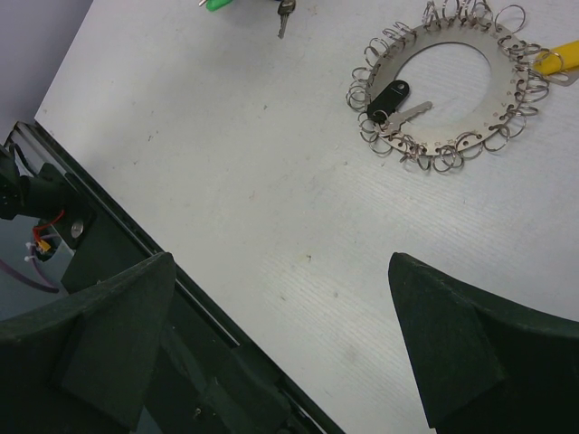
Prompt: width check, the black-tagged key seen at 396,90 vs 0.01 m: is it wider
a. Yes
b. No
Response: a.

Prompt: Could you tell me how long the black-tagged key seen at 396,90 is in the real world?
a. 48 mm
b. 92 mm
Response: a.

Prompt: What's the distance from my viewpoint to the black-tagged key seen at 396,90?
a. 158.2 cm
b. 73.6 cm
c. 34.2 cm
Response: c.

